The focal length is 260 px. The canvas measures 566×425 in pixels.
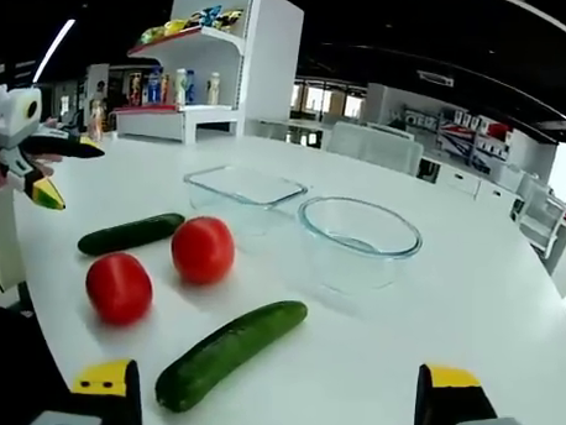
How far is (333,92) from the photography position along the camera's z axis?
21.019 feet

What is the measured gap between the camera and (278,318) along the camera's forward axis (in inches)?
8.28

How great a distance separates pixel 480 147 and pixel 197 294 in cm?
873.5

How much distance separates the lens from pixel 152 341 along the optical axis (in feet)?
0.629

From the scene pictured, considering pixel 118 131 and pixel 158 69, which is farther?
pixel 118 131

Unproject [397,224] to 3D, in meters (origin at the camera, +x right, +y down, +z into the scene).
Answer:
(0.169, 0.014, 0.360)

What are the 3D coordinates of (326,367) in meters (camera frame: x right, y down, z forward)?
(0.039, 0.133, 0.194)

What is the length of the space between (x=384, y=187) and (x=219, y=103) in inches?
37.37

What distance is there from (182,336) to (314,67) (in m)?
7.146

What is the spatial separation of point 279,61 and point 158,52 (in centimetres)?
226.1

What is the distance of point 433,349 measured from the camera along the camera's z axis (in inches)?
8.48

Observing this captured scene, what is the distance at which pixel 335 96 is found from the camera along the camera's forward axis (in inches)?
253.70

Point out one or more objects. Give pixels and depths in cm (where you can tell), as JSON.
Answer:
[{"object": "table", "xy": [512, 315]}, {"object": "round bowl", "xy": [357, 231], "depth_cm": 41.3}, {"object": "rectangular dish", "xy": [242, 187], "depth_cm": 52.8}]

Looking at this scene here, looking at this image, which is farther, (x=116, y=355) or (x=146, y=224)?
(x=146, y=224)

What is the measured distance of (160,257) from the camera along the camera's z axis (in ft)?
1.017

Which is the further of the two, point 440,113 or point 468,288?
point 440,113

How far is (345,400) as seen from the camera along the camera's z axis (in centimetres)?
16.3

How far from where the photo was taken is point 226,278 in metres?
0.292
